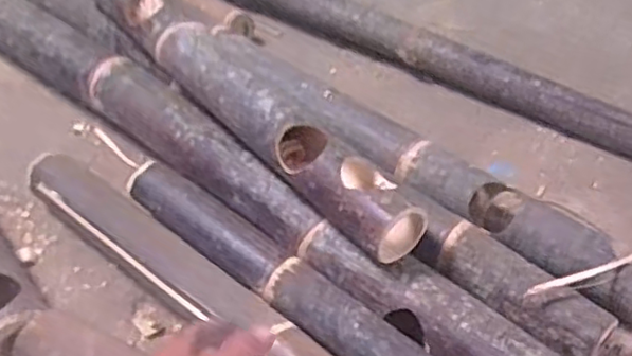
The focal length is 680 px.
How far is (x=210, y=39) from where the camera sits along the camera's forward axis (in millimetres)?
965

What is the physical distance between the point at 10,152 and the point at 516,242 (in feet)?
2.368

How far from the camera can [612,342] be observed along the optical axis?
2.461 feet

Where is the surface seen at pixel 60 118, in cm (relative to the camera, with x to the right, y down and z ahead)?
(-35.8, -8.0, 112.4)

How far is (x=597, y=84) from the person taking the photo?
43.92 inches

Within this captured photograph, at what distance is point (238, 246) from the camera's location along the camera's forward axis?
2.729 ft

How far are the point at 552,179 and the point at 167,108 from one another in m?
0.538

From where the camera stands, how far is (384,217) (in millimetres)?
730

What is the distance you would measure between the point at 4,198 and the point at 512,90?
713 millimetres

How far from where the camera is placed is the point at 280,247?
847mm

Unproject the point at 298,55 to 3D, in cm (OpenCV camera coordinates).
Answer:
(-2.0, -19.8, 119.1)

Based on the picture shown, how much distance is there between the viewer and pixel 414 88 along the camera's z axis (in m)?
1.126

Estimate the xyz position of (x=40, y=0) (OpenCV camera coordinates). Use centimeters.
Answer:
(-41.0, -26.8, 122.8)

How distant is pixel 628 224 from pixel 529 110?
0.808 feet

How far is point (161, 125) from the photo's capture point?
100.5cm

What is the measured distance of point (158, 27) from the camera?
0.996m

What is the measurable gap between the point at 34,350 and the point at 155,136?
0.362 m

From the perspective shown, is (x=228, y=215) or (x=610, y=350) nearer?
(x=610, y=350)

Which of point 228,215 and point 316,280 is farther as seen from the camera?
point 228,215

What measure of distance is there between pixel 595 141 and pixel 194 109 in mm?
578
